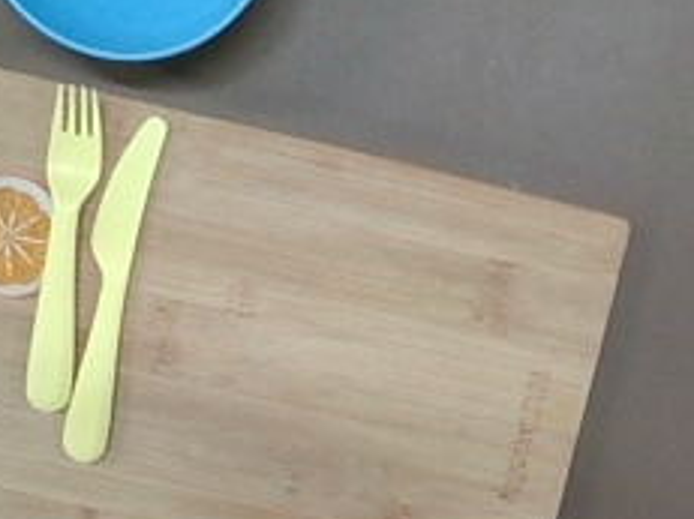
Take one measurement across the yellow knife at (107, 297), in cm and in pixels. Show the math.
True size ~ 16.8 cm
Edges: (77, 460), (139, 127)
Apparent size = sqrt((139 - 77)**2 + (460 - 127)**2) = 339 px
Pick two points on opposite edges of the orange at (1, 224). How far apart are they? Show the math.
True size ~ 5.7 cm
Edges: (1, 178), (1, 295)
Apparent size = 295 - 178 = 117 px
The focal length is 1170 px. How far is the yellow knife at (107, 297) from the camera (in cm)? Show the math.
Depth = focal length * true size / apparent size = 1170 * 16.8 / 339 = 58.0 cm
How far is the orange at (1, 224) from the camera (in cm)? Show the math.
Depth = focal length * true size / apparent size = 1170 * 5.7 / 117 = 57.0 cm
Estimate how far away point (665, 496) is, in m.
0.613
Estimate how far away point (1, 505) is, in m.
0.589
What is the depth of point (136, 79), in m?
0.571
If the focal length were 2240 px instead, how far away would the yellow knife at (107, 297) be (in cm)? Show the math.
Depth = focal length * true size / apparent size = 2240 * 16.8 / 339 = 111.0 cm
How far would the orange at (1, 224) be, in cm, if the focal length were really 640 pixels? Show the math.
Depth = focal length * true size / apparent size = 640 * 5.7 / 117 = 31.2 cm
